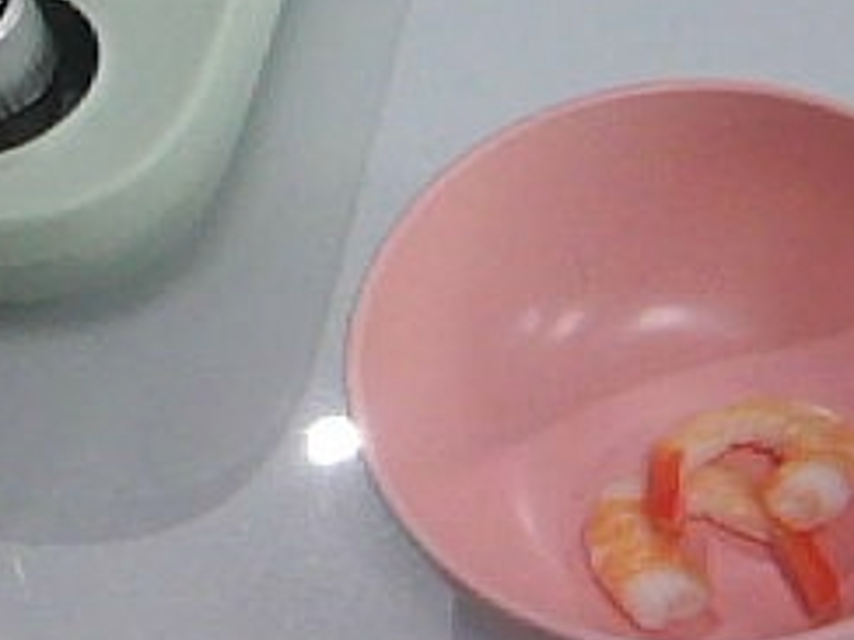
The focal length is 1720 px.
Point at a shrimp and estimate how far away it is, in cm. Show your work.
Position in the image: (649, 575)
Edges: (596, 505), (688, 620)
Apparent size = √((688 - 596)² + (620 - 505)²) = 147 px
Actual size ≈ 3.1 cm
Depth = focal length · actual size / apparent size = 1720 · 3.1 / 147 = 36.3 cm
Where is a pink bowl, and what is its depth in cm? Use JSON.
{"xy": [649, 253], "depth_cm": 37.4}
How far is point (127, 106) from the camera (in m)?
0.366
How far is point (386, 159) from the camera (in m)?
0.435
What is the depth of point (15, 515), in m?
0.382
